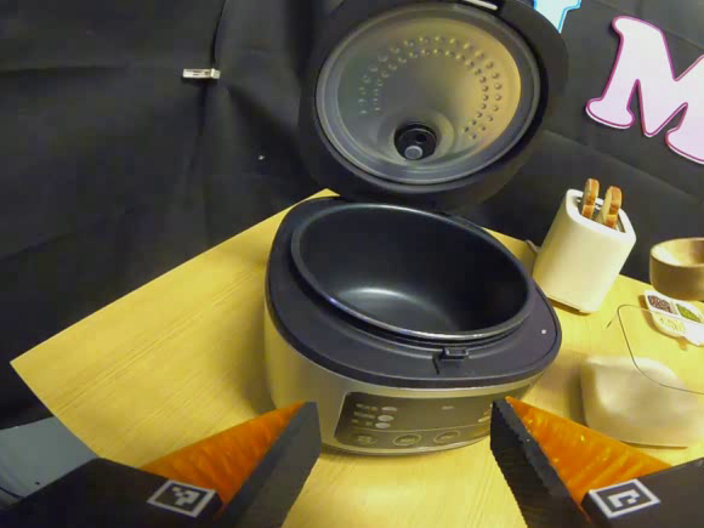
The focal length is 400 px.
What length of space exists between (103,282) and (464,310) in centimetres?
82.9

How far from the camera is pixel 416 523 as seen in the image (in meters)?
0.232

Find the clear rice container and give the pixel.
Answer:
(649, 387)

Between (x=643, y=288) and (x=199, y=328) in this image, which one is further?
(x=643, y=288)

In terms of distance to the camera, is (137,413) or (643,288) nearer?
(137,413)

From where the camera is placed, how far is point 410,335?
22.3 centimetres

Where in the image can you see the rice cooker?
[407, 357]

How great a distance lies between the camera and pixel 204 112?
866 millimetres

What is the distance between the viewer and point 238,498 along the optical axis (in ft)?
0.267

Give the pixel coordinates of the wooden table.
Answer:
[164, 369]

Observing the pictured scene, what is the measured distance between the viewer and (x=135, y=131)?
0.717m

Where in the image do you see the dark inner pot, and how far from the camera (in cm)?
(425,272), 41.0 cm

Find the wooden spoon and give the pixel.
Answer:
(698, 265)

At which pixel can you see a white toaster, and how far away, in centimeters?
[585, 254], 50.5 centimeters

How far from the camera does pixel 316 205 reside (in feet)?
1.215

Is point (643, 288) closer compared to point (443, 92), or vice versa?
point (443, 92)

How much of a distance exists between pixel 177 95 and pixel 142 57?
0.505 ft

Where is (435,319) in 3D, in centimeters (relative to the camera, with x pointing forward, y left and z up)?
(40.2, -8.7, -6.8)

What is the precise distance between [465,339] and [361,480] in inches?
6.53

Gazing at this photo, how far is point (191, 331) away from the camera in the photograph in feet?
1.274

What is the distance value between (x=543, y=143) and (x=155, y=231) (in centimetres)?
95.4

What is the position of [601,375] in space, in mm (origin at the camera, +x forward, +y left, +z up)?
(366, -281, -157)

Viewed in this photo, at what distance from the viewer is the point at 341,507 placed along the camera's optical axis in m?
0.242
